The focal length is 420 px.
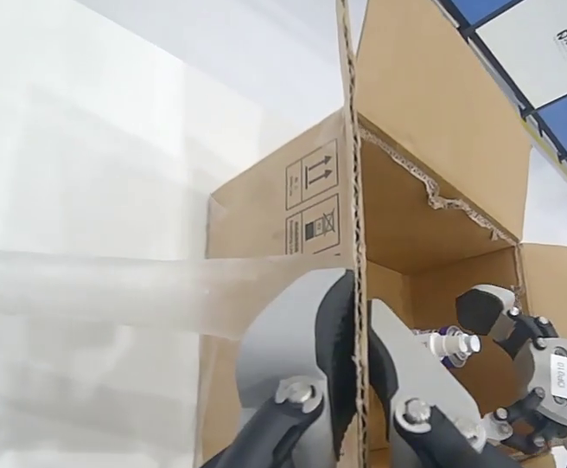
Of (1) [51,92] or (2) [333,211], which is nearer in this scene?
(2) [333,211]

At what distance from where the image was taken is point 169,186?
36.4 cm

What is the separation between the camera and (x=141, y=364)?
0.988 ft

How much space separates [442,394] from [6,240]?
282mm

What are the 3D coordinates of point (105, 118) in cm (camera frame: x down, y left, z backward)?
(-8.4, 13.1, -34.6)

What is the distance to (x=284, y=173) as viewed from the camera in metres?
0.287

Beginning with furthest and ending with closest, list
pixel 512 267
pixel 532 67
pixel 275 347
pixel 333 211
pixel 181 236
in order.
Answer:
pixel 532 67 > pixel 512 267 > pixel 181 236 > pixel 333 211 > pixel 275 347

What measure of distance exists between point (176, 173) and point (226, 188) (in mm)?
49

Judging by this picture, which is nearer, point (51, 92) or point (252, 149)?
point (51, 92)

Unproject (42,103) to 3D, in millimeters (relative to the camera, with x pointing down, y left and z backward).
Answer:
(-86, 161, -319)

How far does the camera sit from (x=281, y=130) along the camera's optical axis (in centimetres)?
47.6

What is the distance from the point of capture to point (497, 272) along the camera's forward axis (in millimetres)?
439

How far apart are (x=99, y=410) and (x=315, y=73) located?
5.237 feet

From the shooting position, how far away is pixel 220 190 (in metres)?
0.363

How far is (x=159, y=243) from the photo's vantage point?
341 millimetres

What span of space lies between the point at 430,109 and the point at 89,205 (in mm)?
262

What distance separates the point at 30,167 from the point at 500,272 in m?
0.436

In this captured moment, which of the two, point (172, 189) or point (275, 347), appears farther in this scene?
point (172, 189)

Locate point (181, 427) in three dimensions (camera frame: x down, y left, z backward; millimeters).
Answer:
(143, 77, -301)

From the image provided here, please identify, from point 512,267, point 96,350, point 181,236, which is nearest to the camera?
point 96,350

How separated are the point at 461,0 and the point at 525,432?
2.959 m

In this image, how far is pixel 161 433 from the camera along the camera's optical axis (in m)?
0.292

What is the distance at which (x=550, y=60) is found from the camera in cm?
296.1
